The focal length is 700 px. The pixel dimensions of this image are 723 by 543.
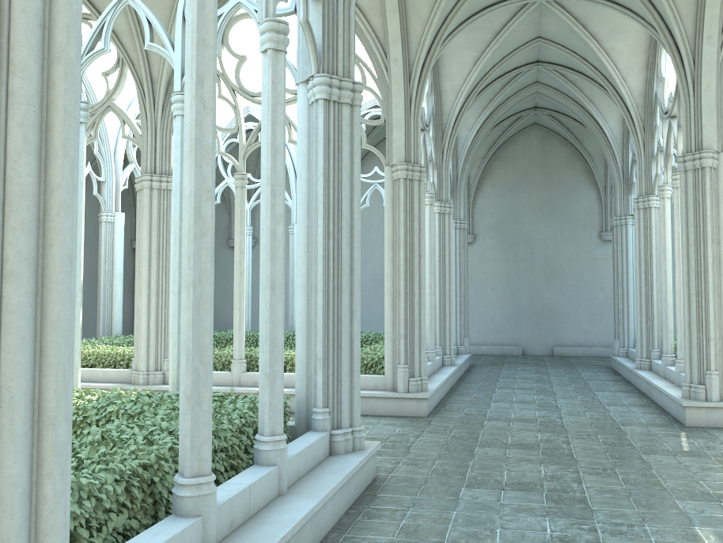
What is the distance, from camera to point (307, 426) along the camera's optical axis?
276 inches

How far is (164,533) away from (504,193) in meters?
21.2

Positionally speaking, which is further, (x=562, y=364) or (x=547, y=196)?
(x=547, y=196)

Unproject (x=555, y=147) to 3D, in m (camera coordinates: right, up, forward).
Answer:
(6.53, 4.16, 23.42)

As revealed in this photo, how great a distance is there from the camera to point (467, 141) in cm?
1907

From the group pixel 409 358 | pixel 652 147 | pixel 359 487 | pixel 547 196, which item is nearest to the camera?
pixel 359 487

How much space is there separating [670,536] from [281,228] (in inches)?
153

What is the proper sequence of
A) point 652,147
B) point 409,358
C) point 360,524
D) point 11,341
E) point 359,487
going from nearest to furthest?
point 11,341 < point 360,524 < point 359,487 < point 409,358 < point 652,147

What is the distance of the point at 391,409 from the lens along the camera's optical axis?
1122 cm

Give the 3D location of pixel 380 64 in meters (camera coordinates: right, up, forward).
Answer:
(0.32, 3.50, 11.81)

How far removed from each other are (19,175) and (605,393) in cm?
1318

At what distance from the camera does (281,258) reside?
18.1 feet

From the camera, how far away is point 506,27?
14.3 metres

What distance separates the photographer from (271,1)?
5.60 m

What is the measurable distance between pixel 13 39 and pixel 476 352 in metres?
22.0

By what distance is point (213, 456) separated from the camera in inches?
207

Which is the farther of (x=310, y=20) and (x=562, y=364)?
(x=562, y=364)

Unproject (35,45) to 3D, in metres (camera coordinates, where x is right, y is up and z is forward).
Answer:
(-1.18, 0.82, 2.55)

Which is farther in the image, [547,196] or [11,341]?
[547,196]

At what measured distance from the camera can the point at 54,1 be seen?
2.60 meters

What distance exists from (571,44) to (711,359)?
26.5 feet

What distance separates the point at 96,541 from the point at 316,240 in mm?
3701

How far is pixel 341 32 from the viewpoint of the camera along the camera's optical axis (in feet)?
23.2
